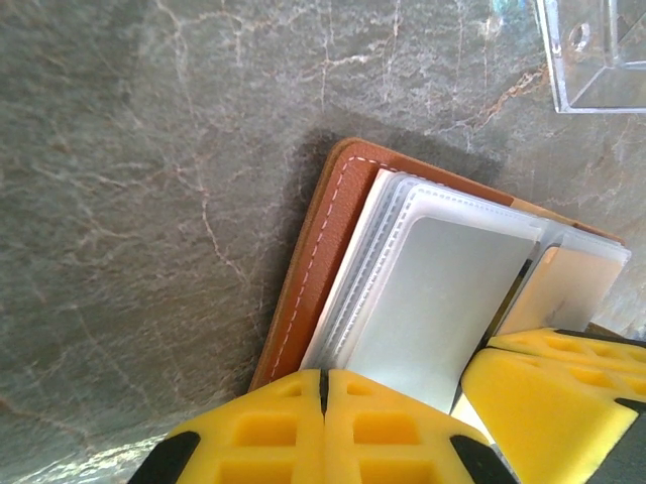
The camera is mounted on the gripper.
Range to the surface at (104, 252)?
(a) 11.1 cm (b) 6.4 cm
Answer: (b) 6.4 cm
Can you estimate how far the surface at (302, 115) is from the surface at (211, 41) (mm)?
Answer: 20 mm
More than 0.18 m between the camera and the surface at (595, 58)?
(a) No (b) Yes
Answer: (a) No
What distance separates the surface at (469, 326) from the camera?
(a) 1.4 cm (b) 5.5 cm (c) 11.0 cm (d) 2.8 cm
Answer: (c) 11.0 cm
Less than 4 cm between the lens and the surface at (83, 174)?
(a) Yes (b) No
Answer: (b) No
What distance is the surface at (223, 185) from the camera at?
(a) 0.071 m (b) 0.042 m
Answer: (a) 0.071 m
